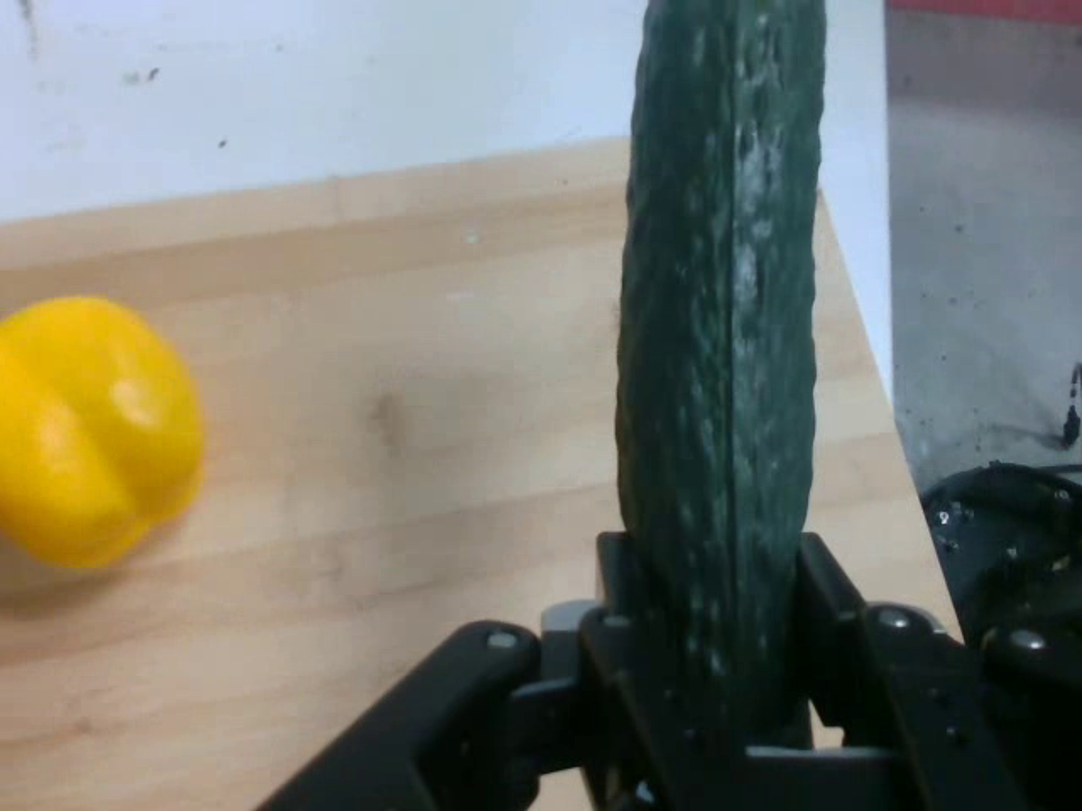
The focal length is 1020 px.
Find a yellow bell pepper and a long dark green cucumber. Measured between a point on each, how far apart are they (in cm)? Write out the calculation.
Yellow bell pepper: pixel (88, 433), depth ~ 30.0 cm
Long dark green cucumber: pixel (724, 340), depth ~ 15.4 cm
Difference in the image plane ~ 16.0 cm
Depth difference = 30.0 - 15.4 = 14.6 cm
Total distance = sqrt(difference in the image plane**2 + depth difference**2) = sqrt(16.0**2 + 14.6**2) = 21.7 cm
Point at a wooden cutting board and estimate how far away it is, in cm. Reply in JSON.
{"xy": [423, 457], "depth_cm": 37.0}
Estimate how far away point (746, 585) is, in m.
0.151
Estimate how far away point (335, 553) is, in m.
0.356
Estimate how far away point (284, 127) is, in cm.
41.0
